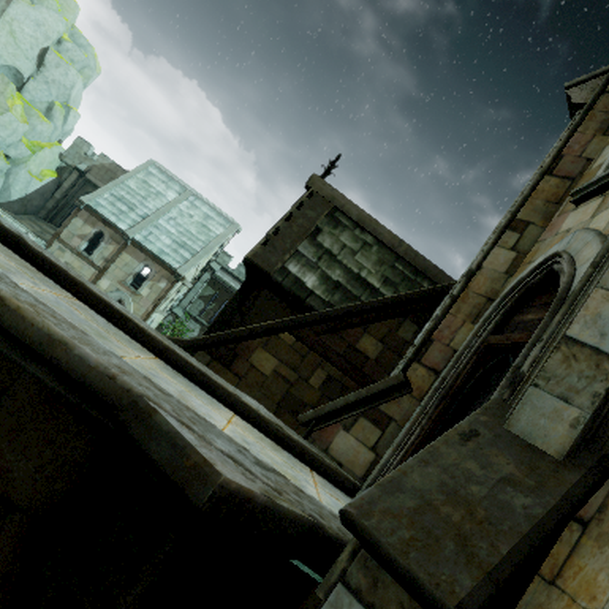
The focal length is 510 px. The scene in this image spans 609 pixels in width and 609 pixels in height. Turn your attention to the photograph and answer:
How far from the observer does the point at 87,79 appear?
42.4 m

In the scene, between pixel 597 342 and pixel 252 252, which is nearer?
pixel 597 342

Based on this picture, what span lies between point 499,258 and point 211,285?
34784mm

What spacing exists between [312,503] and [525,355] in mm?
2610

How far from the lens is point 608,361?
138 inches

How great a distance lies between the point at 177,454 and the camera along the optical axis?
3.12m

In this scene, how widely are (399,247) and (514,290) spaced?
23.9 ft

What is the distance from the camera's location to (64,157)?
41.0 metres

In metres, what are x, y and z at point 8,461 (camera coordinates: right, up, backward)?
(-1.98, -1.06, -3.49)

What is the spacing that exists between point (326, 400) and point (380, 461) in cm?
460

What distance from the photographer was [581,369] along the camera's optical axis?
3.58m

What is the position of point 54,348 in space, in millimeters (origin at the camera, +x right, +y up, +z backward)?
(-1644, -302, -3446)

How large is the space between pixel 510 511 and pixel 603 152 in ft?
21.0

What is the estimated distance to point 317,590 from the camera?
3.26 meters

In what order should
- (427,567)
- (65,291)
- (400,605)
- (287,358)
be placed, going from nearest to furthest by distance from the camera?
(427,567) → (400,605) → (65,291) → (287,358)

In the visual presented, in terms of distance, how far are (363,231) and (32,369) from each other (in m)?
11.1

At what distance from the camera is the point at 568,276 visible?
5191 millimetres

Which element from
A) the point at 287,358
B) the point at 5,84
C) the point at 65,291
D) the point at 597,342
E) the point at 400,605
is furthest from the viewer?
the point at 5,84

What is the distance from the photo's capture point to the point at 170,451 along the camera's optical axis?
10.3 ft

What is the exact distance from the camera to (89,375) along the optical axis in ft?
11.3

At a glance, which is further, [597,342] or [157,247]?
[157,247]

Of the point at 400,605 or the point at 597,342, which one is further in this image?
the point at 597,342

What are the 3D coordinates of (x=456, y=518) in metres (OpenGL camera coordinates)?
(0.94, -1.32, -3.02)
